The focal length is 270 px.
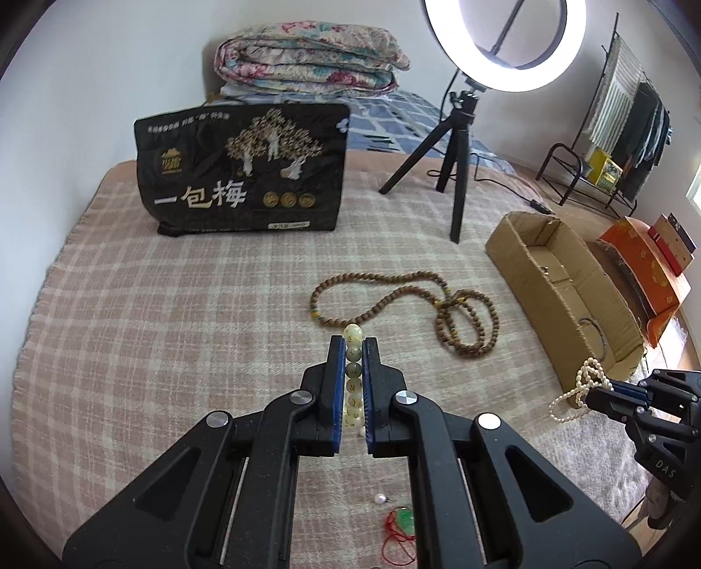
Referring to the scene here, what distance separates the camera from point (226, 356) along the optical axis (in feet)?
0.660

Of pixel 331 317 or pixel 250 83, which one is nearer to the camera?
pixel 331 317

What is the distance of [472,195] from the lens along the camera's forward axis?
452mm

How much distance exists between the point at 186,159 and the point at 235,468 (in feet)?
0.920

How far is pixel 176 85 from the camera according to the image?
517mm

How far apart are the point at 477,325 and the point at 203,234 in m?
0.325

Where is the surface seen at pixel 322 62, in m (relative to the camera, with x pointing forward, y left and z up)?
(0.775, 0.107, 0.803)

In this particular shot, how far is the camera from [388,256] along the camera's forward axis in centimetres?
30.8

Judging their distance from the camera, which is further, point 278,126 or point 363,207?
point 363,207

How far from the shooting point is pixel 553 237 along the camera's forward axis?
0.364m

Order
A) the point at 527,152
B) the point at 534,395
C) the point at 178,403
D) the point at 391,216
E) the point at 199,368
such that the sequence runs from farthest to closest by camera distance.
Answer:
the point at 527,152 > the point at 391,216 > the point at 534,395 > the point at 199,368 > the point at 178,403

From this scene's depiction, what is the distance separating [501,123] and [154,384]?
217.9cm

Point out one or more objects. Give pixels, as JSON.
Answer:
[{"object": "pale jade bead bracelet", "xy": [352, 363]}, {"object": "orange box", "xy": [648, 272]}]

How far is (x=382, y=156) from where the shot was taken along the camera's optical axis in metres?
0.487

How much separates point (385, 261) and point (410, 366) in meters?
0.124

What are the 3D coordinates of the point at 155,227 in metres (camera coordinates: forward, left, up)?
(0.279, 0.253, 0.063)

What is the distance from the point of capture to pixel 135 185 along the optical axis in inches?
13.02

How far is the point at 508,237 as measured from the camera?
293 millimetres
